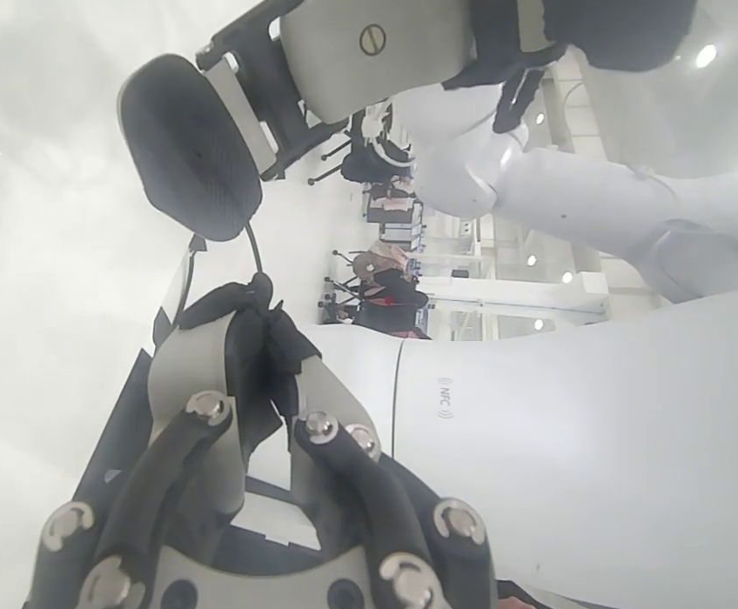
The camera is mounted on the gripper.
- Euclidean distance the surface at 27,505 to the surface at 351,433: 253 millimeters.
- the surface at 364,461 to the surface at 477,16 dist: 122 millimeters.
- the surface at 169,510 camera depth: 65 millimeters.
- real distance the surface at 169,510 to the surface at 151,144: 106 millimeters.
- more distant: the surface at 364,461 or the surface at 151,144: The surface at 151,144.
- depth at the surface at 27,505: 194 millimeters.
